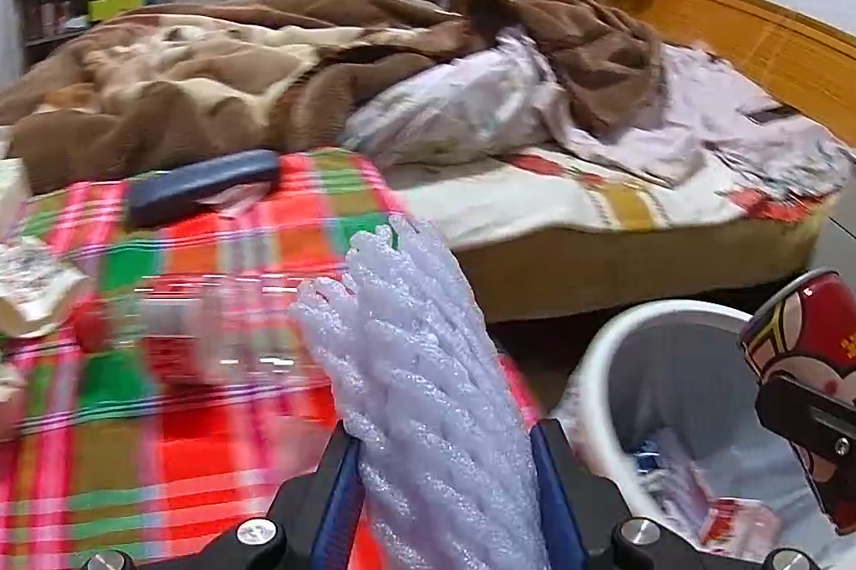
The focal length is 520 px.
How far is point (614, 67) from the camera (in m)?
0.973
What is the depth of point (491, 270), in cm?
69.8
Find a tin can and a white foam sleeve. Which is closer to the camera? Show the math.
Tin can: at (810, 333), depth ≈ 14.1 cm
White foam sleeve: at (403, 348), depth ≈ 10.4 cm
Depths: 10.4 < 14.1
Closer to the camera: white foam sleeve
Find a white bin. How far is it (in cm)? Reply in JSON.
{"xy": [670, 364], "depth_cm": 38.6}
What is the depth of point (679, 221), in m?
0.791
